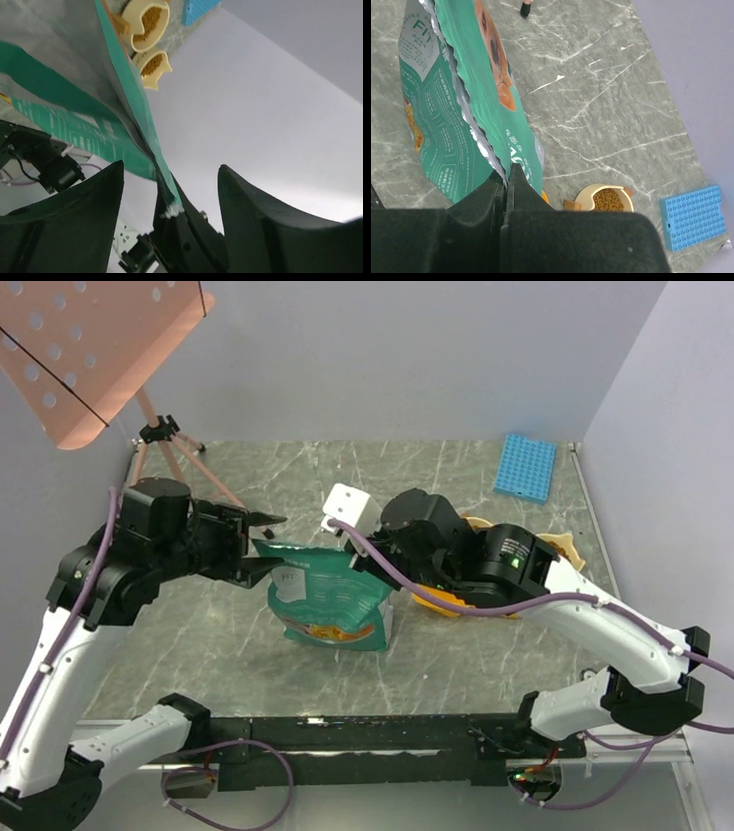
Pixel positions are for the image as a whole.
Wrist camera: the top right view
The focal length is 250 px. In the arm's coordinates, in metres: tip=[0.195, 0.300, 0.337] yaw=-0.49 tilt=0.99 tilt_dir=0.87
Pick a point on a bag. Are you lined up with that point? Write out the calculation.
Bag: pixel (461, 96)
Going straight down, the gripper lands at: (464, 159)
Error right in the image: about -0.030 m
Error up in the image: about 0.039 m
Image right, in the arm's axes = (cos(yaw), sin(yaw)) = (cos(-0.49), sin(-0.49)) = (0.882, -0.471)
Image up, in the arm's axes = (-sin(yaw), cos(yaw)) = (0.471, 0.882)
Move = error right * image right + error up * image up = -0.030 * (0.882, -0.471) + 0.039 * (0.471, 0.882) = (-0.008, 0.049) m
Goal = tip + move = (0.195, 0.300) + (-0.008, 0.049) = (0.187, 0.349) m
Distance to move = sqrt((-0.008)^2 + 0.049^2) = 0.050 m
Lined up (within 0.02 m)? 0.050 >= 0.02, so no
